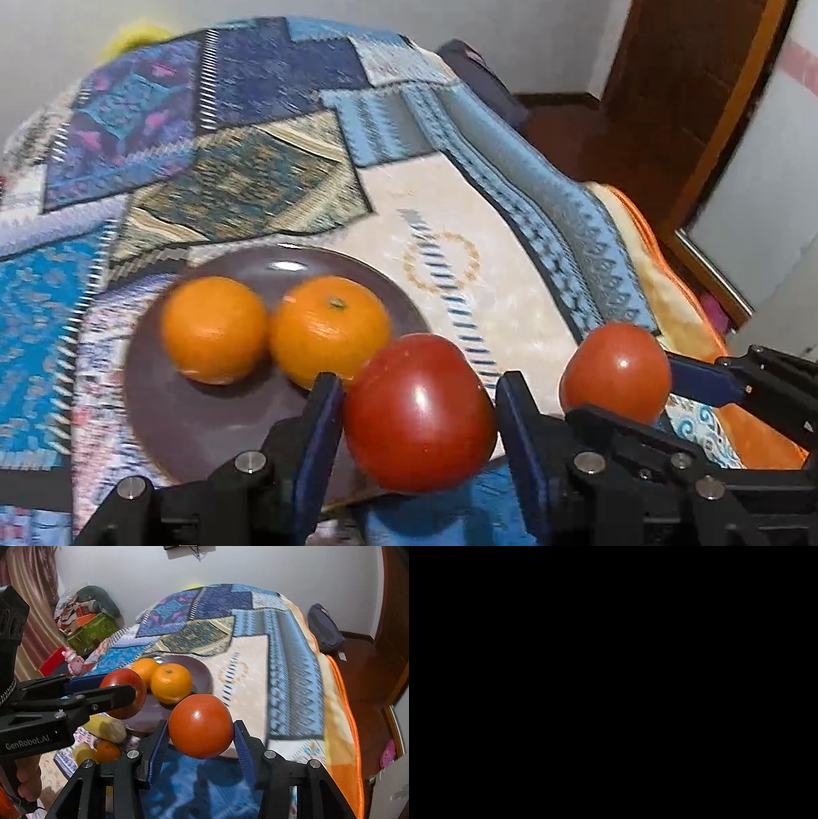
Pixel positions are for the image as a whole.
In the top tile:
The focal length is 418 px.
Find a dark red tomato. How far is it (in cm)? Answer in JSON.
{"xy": [419, 413], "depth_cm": 10.4}
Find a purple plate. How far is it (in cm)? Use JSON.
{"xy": [198, 423], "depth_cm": 20.4}
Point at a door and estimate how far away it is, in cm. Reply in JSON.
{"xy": [713, 9], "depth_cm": 120.0}
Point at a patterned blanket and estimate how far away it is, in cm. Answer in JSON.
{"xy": [489, 258], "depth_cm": 30.5}
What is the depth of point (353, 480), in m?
0.19
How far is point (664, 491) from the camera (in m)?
0.07
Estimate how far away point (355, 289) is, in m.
0.23
